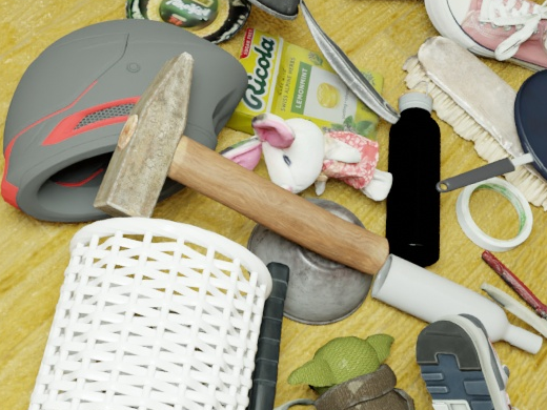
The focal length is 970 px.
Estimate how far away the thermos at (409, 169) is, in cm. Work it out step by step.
Edges: (415, 91), (412, 263)
True size across the line of sight ≈ 19.9 cm
Apparent size = √((415 − 412)² + (263 − 91)²) = 172 px
Distance = focal length × true size / apparent size = 970 × 19.9 / 172 = 112.2 cm
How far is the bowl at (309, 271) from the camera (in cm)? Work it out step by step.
Edges: (306, 199), (361, 303)
True size across the line of sight ≈ 12.7 cm
Apparent size = √((361 − 306)² + (303 − 199)²) = 118 px
Distance = focal length × true size / apparent size = 970 × 12.7 / 118 = 104.4 cm
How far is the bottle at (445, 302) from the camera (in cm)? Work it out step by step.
Edges: (377, 273), (541, 347)
True size across the line of sight ≈ 19.8 cm
Apparent size = √((541 − 377)² + (347 − 273)²) = 180 px
Distance = focal length × true size / apparent size = 970 × 19.8 / 180 = 106.7 cm
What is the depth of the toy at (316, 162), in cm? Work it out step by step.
Edges: (221, 151), (386, 197)
True size across the line of sight ≈ 18.4 cm
Apparent size = √((386 − 221)² + (197 − 151)²) = 171 px
Distance = focal length × true size / apparent size = 970 × 18.4 / 171 = 104.4 cm
